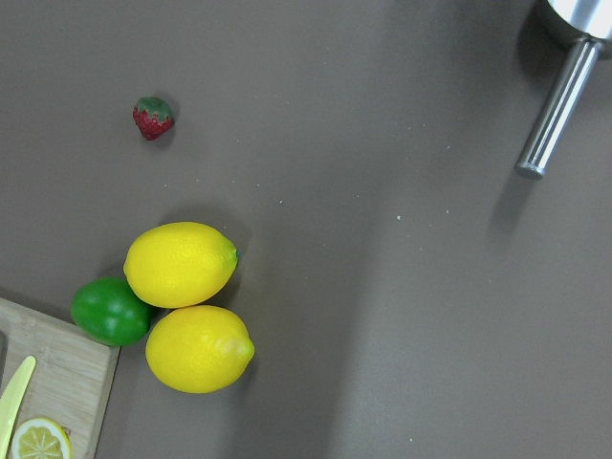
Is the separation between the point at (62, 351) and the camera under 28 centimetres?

No

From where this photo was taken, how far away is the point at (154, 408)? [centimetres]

Estimated at 39 centimetres.

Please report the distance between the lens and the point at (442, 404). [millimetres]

I'd estimate 344 millimetres.

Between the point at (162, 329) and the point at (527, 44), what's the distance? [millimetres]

Looks like 350 millimetres.

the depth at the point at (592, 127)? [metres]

0.32 metres or so.

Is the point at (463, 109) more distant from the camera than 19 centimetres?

Yes

